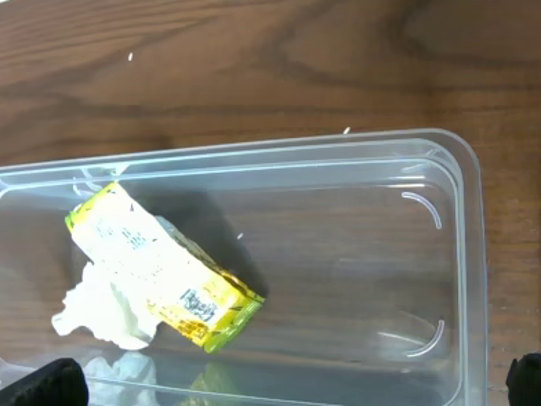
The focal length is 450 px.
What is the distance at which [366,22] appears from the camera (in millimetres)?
294

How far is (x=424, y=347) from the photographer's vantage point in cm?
26.1

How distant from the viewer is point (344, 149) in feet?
0.647

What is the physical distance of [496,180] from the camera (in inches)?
10.02

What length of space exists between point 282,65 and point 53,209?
0.720 ft

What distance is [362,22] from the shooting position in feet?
0.969

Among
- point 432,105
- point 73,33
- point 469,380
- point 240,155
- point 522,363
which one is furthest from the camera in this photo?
point 73,33

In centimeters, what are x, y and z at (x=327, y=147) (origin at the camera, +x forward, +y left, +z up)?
(19.6, -2.5, 2.4)

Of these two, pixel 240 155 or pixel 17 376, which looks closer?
pixel 240 155

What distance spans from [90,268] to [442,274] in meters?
0.243

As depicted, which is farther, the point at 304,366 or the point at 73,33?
the point at 73,33

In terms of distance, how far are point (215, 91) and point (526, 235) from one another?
22.9cm

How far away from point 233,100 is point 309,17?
7.7 cm

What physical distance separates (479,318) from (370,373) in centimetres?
12.6

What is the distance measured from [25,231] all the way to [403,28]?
341 millimetres

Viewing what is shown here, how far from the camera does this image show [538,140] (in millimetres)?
247

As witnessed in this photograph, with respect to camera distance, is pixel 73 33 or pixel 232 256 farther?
pixel 73 33

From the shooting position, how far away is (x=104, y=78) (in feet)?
1.244

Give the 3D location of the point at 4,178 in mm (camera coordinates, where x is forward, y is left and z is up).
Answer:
(300, 171, 15)

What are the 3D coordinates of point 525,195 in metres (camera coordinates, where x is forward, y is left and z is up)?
(0.248, -0.146, 0.004)

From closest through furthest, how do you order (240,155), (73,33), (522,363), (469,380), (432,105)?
(522,363) < (469,380) < (240,155) < (432,105) < (73,33)

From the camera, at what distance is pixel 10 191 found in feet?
1.031

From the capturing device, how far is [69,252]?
0.374 meters
